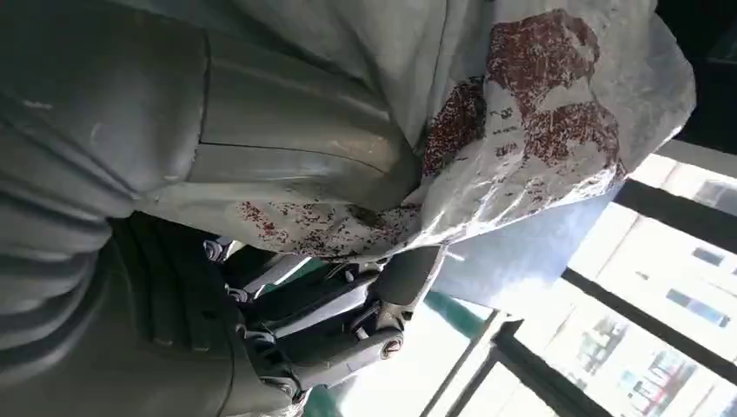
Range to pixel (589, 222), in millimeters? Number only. 592
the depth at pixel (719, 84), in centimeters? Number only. 23.4
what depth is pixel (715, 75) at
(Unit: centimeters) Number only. 23.7
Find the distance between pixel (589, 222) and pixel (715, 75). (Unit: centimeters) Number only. 39.2
